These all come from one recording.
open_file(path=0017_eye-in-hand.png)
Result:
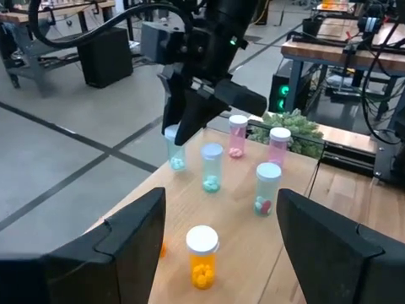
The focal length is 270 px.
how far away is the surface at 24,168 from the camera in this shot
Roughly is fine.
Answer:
6 feet from the camera.
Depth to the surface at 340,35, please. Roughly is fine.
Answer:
Its depth is about 5 feet.
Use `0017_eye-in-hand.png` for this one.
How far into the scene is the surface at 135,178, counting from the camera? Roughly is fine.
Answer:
Maybe 6 feet.
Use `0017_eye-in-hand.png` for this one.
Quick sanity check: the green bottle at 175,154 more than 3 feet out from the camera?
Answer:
No.
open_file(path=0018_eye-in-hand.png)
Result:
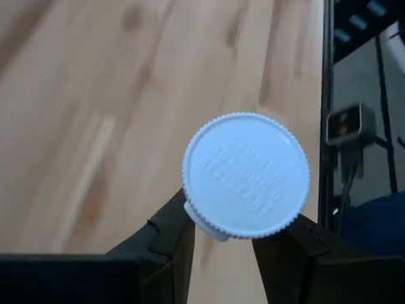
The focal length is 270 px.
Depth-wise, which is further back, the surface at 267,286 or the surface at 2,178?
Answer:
Looks like the surface at 2,178.
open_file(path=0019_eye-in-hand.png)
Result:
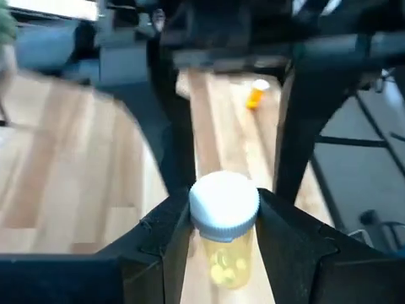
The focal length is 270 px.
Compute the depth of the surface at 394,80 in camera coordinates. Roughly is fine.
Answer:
Close to 8 feet.
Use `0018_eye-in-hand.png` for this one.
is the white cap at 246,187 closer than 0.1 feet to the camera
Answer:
No.
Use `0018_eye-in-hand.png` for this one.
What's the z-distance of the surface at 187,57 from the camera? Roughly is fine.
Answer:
Roughly 1 foot from the viewpoint.
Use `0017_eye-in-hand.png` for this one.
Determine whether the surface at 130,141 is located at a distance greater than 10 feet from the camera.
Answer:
No.
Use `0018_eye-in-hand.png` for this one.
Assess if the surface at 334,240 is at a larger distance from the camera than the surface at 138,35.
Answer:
No.
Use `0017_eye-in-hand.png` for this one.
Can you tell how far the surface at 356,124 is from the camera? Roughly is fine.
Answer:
Depth: 7 feet.
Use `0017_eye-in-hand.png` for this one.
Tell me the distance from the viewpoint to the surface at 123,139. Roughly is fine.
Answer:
Depth: 7 feet.
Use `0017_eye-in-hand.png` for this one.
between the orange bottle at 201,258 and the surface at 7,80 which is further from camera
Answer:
The surface at 7,80, by depth.
